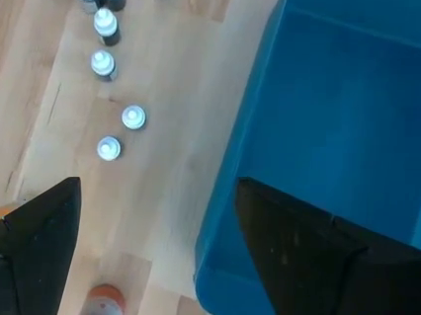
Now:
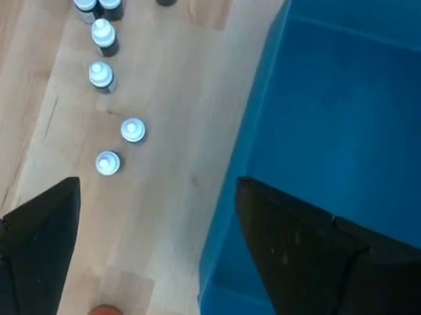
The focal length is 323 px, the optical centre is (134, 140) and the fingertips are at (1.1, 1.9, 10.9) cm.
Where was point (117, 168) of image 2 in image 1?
[117, 153]
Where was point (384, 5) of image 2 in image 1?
[381, 0]
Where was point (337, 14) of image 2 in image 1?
[334, 7]
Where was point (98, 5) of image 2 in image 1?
out of view
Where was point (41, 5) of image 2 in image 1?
out of view
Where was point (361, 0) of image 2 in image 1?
out of view
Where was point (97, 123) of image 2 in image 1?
[99, 110]
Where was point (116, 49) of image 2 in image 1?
[117, 39]
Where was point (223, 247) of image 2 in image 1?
[218, 231]
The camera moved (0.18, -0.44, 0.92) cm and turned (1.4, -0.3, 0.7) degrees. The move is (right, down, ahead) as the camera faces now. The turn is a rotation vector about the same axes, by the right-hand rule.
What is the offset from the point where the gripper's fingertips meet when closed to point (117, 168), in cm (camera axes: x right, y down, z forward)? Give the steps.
In image 1: (117, 153)
Lens distortion: small
Corrected for the turn = (117, 153) rotated by (-1.4, 0.3, -0.7) degrees = (119, 161)
Parallax in y = 161 − 168 = -7 px, too small to triangulate
Depth by eye ≈ 23.7 cm
Right of the camera = (x − centre x) × depth ÷ focal length = (117 − 134) × 23.7 ÷ 323 = -1.2 cm
Down from the camera = (y − centre y) × depth ÷ focal length = (168 − 140) × 23.7 ÷ 323 = 2.1 cm
From the fingertips = (right, down, depth) − fingertips = (-1.2, 2.1, 23.7) − (1.1, 1.9, 10.9) = (-2.3, 0.2, 12.8) cm
Is that point where the fingertips would close? no
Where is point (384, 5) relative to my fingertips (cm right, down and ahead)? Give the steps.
In image 1: (381, 0)
Lens distortion: small
Corrected for the turn = (381, 0) rotated by (-1.4, 0.3, -0.7) degrees = (379, 6)
Parallax in x = 379 − 384 = -5 px, too small to triangulate
Depth by eye ≈ 22.9 cm
Right of the camera ≈ 18.0 cm
Down from the camera ≈ -9.7 cm
From the fingertips = (right, down, depth) − fingertips = (18.0, -9.7, 22.9) − (1.1, 1.9, 10.9) = (16.9, -11.6, 12.0) cm
Is that point where the fingertips would close? no
